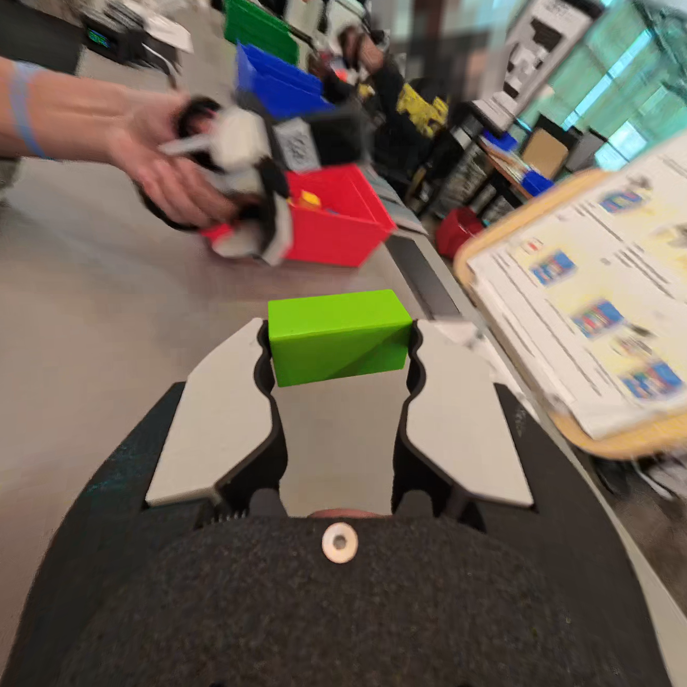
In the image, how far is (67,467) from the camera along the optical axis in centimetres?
22.3

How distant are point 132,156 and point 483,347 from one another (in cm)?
58.9

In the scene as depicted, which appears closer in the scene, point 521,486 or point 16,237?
point 521,486

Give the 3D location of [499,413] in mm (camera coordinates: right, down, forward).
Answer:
(43, 19, 80)

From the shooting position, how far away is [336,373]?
13.6 cm

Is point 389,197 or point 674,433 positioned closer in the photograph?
point 674,433

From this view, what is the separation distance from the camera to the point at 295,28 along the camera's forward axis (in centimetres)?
324.9

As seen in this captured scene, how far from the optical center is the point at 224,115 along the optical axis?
6.70 inches

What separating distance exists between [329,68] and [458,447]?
162.2 centimetres

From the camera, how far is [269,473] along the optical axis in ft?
0.234

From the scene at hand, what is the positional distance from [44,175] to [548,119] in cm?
295.0

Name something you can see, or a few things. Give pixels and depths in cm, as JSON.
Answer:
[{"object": "wooden board", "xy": [502, 230], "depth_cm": 44.0}, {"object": "green bin", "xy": [256, 28], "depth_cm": 110.3}, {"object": "blue bin", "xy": [275, 85], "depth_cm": 75.9}, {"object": "lime-green block", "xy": [336, 336], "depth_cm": 12.1}, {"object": "grey desk", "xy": [93, 316], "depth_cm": 29.4}, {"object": "red bin", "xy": [334, 230], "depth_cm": 44.3}]

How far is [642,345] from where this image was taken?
0.325 meters

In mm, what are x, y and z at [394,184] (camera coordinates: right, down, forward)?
(225, -698, 1264)

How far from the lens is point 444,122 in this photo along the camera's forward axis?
1.105m

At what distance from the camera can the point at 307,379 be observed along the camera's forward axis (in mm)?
135

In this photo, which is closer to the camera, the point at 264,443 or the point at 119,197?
the point at 264,443
